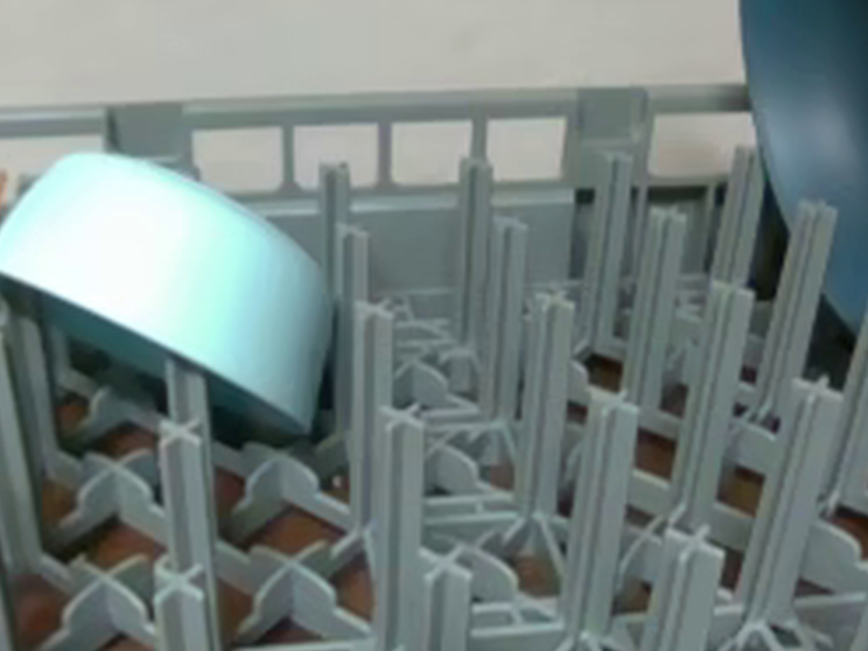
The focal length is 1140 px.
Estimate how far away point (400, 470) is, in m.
0.279
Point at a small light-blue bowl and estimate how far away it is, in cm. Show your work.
Location: (162, 274)
Edge pixels: (19, 202), (323, 354)
Size in pixels = √((323 - 19)² + (354 - 202)²) = 340 px
Physical size ≈ 9.9 cm
Distance from the camera = focal length · physical size / size in pixels = 1140 · 9.9 / 340 = 33.2 cm
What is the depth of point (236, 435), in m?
0.387
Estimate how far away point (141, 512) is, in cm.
36.5
